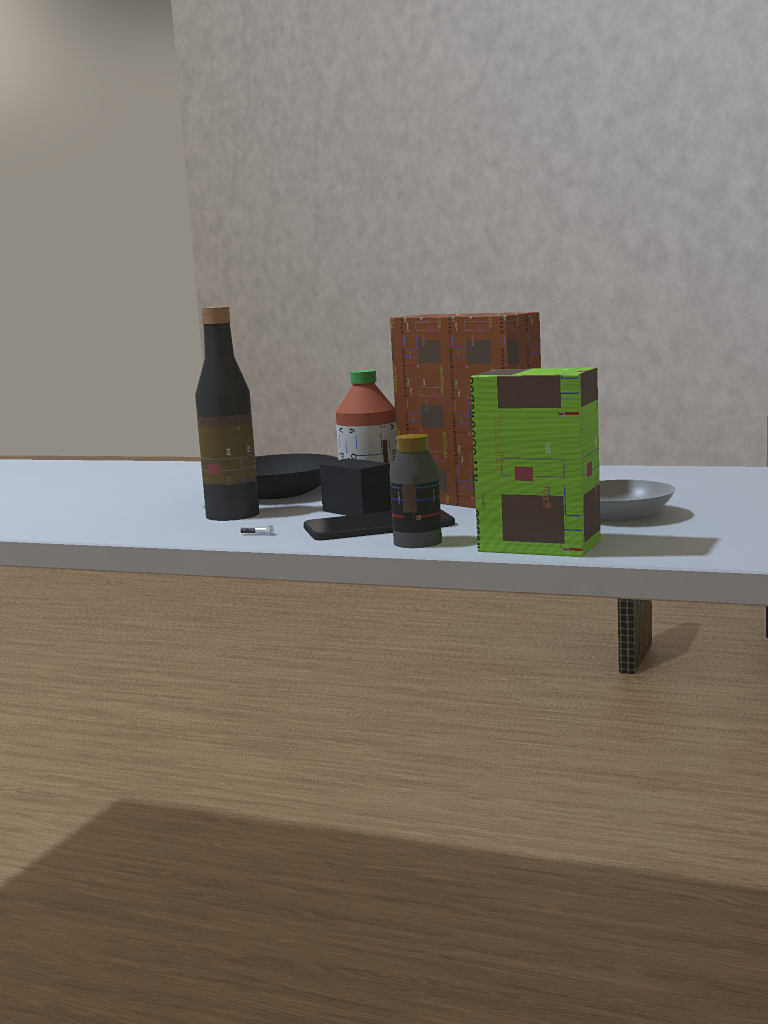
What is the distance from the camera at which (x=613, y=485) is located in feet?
4.14

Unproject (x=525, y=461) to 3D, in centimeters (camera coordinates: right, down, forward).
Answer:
(12.7, -4.5, 106.2)

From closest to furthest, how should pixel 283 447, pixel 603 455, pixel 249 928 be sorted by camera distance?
pixel 249 928, pixel 603 455, pixel 283 447

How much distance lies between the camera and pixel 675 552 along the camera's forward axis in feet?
3.46

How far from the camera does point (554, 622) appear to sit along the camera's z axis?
322.6cm

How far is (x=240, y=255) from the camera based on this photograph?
5.94 metres

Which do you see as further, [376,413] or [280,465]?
[280,465]

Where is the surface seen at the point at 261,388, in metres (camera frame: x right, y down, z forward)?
(-0.619, -0.625, 6.003)

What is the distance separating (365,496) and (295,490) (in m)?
0.15

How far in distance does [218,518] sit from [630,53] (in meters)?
3.33

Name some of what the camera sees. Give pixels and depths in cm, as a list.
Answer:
- bowl [629, 492]: 125.6 cm
- box [355, 486]: 127.6 cm

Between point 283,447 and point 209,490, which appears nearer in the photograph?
point 209,490

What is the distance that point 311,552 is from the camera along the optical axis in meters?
1.14

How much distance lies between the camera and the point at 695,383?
4.09 metres

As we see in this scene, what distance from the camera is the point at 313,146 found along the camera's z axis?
537.5 centimetres

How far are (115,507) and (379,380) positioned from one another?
3949 mm

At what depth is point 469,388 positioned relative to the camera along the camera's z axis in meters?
1.27

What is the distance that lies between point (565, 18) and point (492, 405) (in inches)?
142.37
